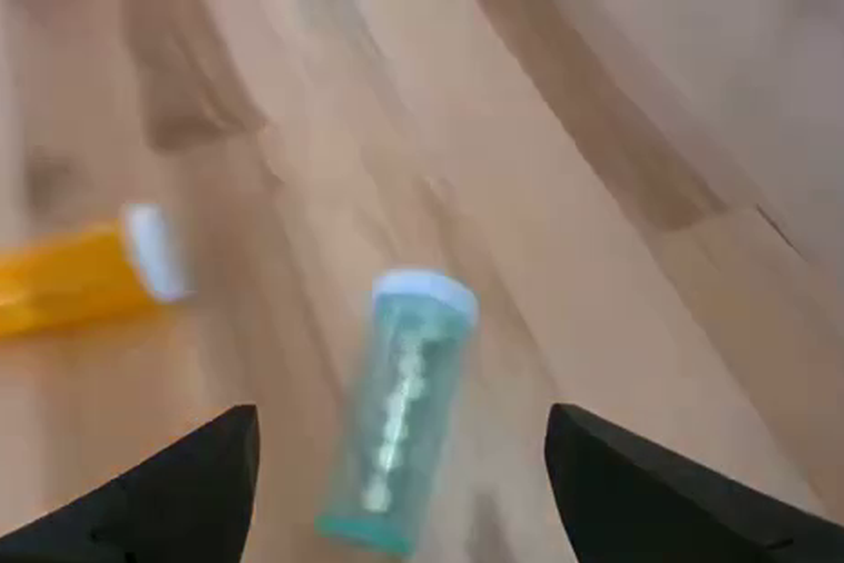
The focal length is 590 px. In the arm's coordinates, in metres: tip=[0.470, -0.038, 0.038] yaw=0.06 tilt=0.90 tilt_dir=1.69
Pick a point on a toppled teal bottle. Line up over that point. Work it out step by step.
Toppled teal bottle: at (394, 413)
Where the gripper would land: (408, 487)
Error right in the image ≈ -0.002 m
Error up in the image ≈ 0.019 m
Image right, in the arm's axes = (cos(yaw), sin(yaw)) = (cos(0.06), sin(0.06)) = (0.998, 0.060)
Image up, in the arm's axes = (-sin(yaw), cos(yaw)) = (-0.060, 0.998)
Move = error right × image right + error up × image up = -0.002 × (0.998, 0.060) + 0.019 × (-0.060, 0.998) = (-0.003, 0.019) m
Goal = tip + move = (0.470, -0.038) + (-0.003, 0.019) = (0.467, -0.019) m
Length of the move = √((-0.003)² + 0.019²) = 0.019 m
Lined up already (within 0.02 m)? 0.019 < 0.02, so yes
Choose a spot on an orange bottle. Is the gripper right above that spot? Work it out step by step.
Orange bottle: at (51, 282)
Where the gripper would land: (408, 487)
Error right in the image ≈ -0.091 m
Error up in the image ≈ 0.049 m
Image right, in the arm's axes = (cos(yaw), sin(yaw)) = (cos(0.06), sin(0.06)) = (0.998, 0.060)
Image up, in the arm's axes = (-sin(yaw), cos(yaw)) = (-0.060, 0.998)
Move = error right × image right + error up × image up = -0.091 × (0.998, 0.060) + 0.049 × (-0.060, 0.998) = (-0.094, 0.043) m
Goal = tip + move = (0.470, -0.038) + (-0.094, 0.043) = (0.376, 0.005) m
Length of the move = √((-0.094)² + 0.043²) = 0.103 m
Lined up (within 0.02 m)? 0.103 ≥ 0.02, so no
